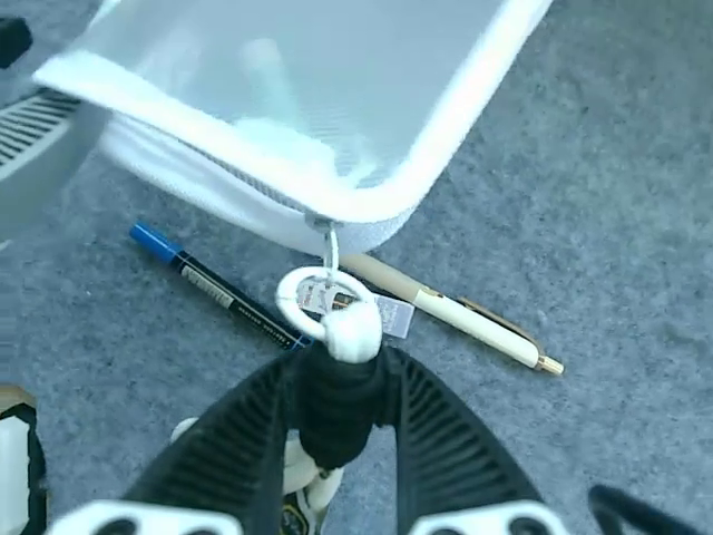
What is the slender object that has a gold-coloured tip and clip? A pen.
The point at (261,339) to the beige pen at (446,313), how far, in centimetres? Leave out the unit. 9.0
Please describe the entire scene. A gripper with dark, ridged fingers reaches over a mottled blue-grey surface and is positioned at a white ring attached to a translucent item with white edging. Several objects lie nearby, including writing instruments and a small item with a pale, translucent end. Other objects are partly visible along the left and bottom edges of the view.
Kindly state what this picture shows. The picture shows a gripper at the ring of a white-edged mesh item, above a blue-grey surface on which various small objects are scattered.
